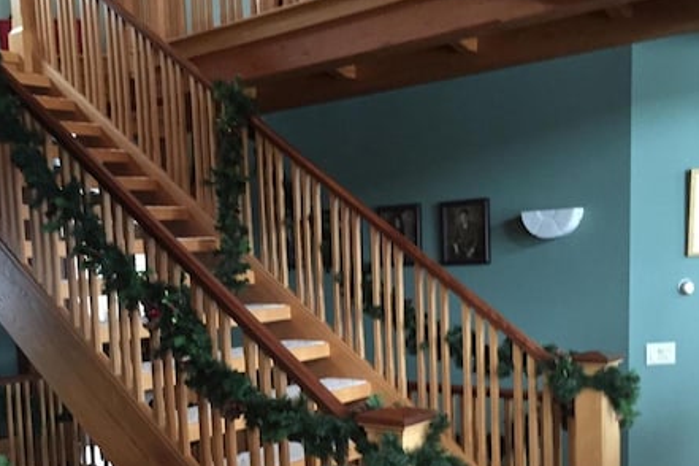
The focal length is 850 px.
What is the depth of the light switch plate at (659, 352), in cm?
502.7
